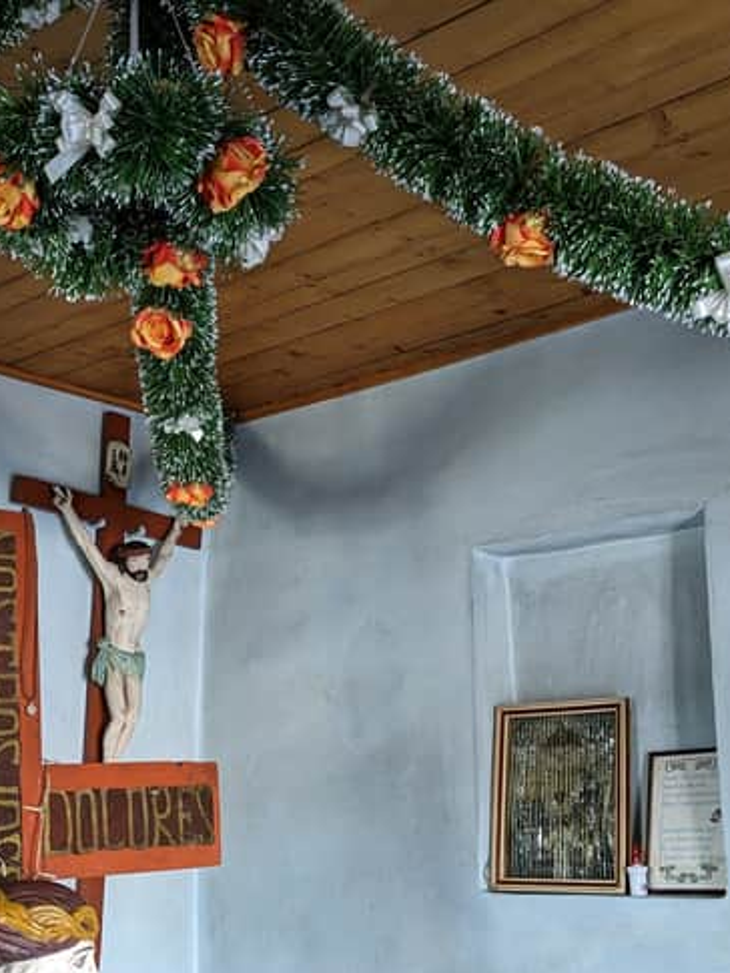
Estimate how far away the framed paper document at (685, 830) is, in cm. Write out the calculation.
Opposite edges: (680, 749), (687, 894)
Physical size ≈ 30.7 cm
Size in the image = sqrt((687 - 680)^2 + (894 - 749)^2) = 145 px
Focal length ≈ 1460 px
Depth = focal length * physical size / size in the image = 1460 * 30.7 / 145 = 309.1 cm
